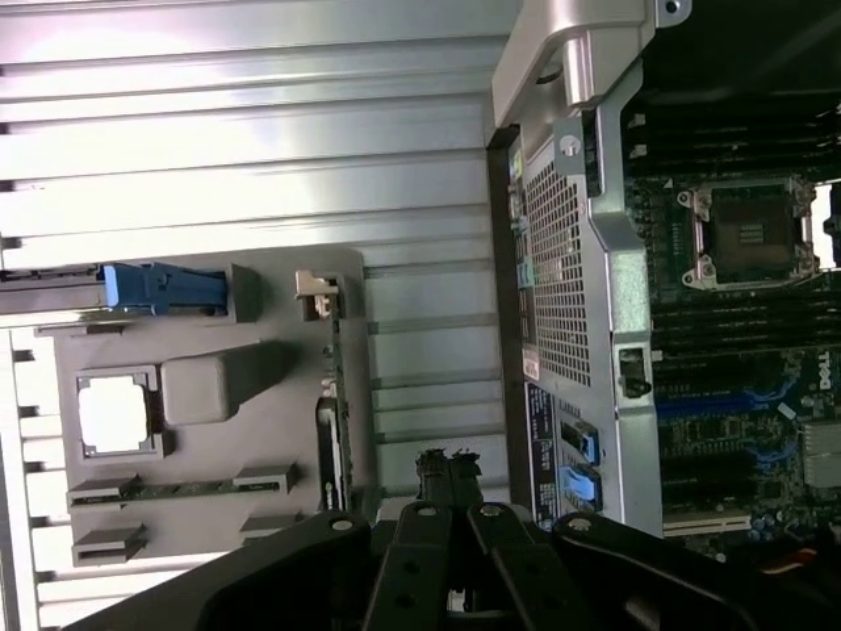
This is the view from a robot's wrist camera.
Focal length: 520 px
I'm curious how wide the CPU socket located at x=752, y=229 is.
3.2 in

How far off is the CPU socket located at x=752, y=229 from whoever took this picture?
14.0 in

